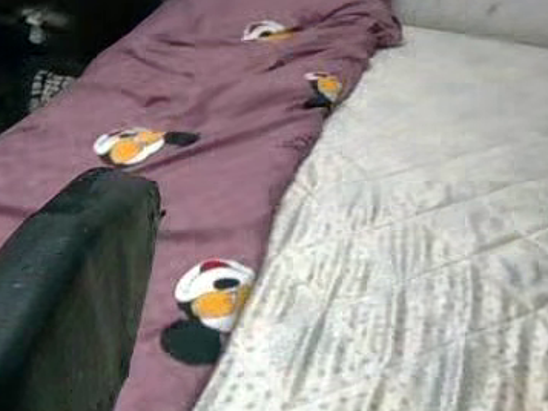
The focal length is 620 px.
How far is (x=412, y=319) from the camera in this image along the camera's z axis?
614mm

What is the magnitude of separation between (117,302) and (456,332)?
0.562m

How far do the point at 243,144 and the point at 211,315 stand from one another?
0.971 ft

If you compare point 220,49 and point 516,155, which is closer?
point 516,155

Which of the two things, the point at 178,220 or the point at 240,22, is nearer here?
the point at 178,220

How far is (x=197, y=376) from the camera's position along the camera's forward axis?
544mm

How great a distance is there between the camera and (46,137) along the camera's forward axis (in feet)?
2.778

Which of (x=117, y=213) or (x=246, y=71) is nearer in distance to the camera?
(x=117, y=213)

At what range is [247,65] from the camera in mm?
1006

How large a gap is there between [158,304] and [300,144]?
34.1 cm

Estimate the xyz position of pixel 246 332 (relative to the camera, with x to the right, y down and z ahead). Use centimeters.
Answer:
(-2.5, 11.6, 59.8)

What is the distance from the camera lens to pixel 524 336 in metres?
0.599

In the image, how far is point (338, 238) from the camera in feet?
2.336

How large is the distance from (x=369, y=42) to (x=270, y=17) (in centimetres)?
19.1

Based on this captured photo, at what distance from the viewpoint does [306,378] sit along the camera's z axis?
0.556 m

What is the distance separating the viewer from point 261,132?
0.852 metres

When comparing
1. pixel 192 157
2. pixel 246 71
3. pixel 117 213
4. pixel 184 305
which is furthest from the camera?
pixel 246 71

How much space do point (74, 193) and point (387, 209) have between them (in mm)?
696

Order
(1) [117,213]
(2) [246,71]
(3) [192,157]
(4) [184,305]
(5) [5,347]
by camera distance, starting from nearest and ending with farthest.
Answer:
(5) [5,347], (1) [117,213], (4) [184,305], (3) [192,157], (2) [246,71]

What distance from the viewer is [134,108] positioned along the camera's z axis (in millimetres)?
901

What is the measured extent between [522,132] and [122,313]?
942mm

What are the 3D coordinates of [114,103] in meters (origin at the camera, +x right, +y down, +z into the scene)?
(-0.230, -0.148, 0.913)

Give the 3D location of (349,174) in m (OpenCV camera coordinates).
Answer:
(0.099, -0.042, 0.821)
